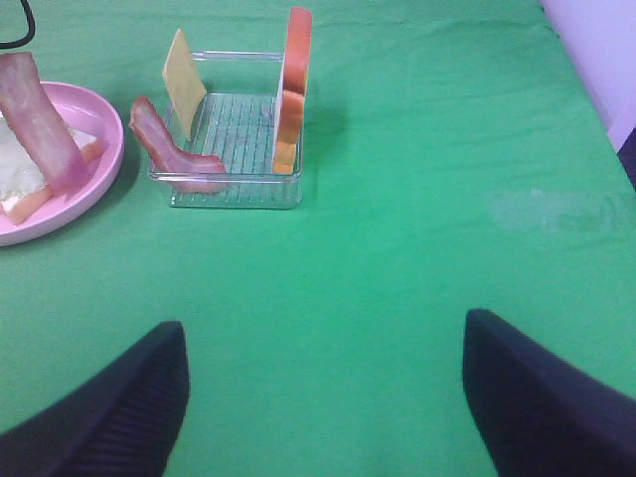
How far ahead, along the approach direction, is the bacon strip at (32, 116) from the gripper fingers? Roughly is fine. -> About 33 cm.
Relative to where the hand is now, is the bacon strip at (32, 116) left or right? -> For the bacon strip at (32, 116), it's left.
